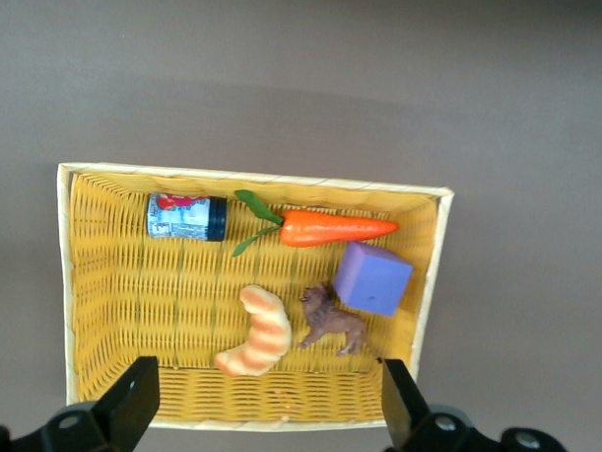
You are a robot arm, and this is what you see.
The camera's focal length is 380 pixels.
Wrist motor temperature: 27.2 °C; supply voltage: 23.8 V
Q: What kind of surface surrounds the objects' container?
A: A plain grey surface
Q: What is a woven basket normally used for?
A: It is used for holding or carrying things.
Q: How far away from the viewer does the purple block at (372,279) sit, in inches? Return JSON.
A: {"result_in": 16.2}
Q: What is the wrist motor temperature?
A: 27.2 °C
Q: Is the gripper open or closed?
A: Open
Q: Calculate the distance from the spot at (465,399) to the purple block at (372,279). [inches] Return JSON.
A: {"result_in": 10.7}
